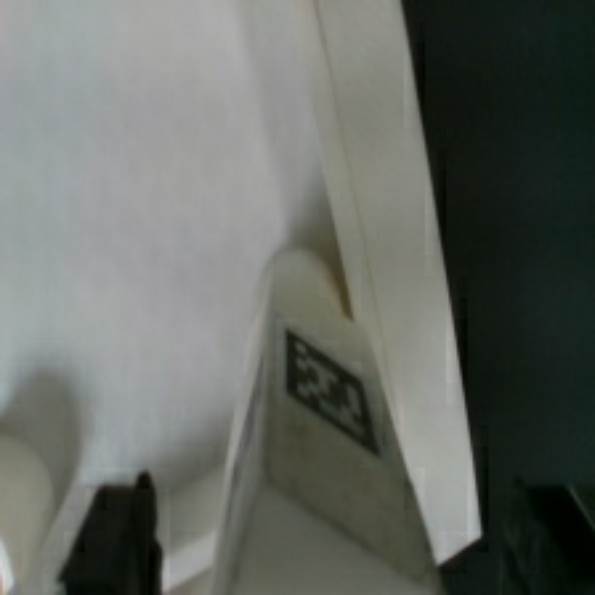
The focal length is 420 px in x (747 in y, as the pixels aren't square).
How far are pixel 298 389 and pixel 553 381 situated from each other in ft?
0.41

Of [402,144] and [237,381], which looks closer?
[402,144]

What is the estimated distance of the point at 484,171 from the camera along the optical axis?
145 mm

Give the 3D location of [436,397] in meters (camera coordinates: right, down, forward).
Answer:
(0.041, 0.018, 0.128)

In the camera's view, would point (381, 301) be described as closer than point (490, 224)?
Yes

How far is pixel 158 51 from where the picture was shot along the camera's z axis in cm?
13.3

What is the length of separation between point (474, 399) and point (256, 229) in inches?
3.52

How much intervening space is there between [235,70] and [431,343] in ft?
0.26

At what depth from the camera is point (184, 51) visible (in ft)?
0.44

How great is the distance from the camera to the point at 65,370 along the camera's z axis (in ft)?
0.49

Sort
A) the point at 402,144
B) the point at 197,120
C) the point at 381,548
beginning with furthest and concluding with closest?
the point at 197,120
the point at 402,144
the point at 381,548

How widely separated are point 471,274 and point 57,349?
0.15m

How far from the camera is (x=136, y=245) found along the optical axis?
143 mm

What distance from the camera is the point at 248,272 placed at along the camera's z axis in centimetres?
14.6

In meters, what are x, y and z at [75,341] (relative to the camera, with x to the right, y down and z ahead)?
(-0.079, 0.010, 0.148)

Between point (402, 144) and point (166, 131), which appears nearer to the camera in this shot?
point (402, 144)

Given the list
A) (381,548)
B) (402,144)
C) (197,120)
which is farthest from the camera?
(197,120)

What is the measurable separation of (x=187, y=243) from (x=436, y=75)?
89 millimetres

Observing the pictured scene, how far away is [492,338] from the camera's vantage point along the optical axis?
15.5cm

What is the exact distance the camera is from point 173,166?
0.457ft

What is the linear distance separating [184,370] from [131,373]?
1.9 centimetres

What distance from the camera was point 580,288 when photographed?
0.504 ft

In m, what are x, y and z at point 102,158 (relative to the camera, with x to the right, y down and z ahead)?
(-0.065, -0.025, 0.138)
